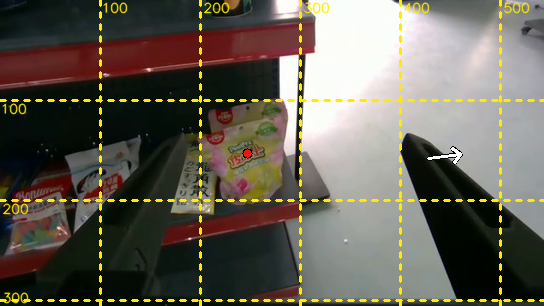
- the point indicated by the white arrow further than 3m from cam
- no
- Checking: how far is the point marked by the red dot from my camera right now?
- 0.59m
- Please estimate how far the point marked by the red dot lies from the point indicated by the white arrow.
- 1.49m
